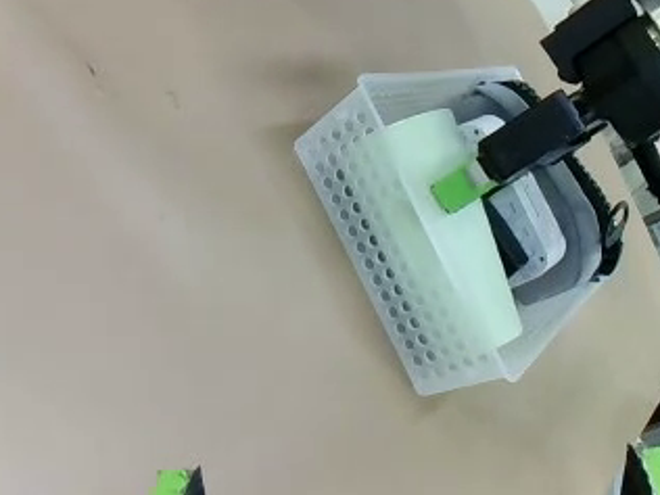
Of the spot at [174, 130] and the spot at [1, 491], nearest the camera position is the spot at [1, 491].
The distance from the spot at [51, 178] to the spot at [376, 120] is 20 cm.
The distance between the camera and the spot at [289, 226] comes out to 48 cm.
Measured from the camera, the spot at [376, 120] is 46 cm away.
Compared with the spot at [28, 339], the spot at [241, 368] is farther from the lens by 8 cm.
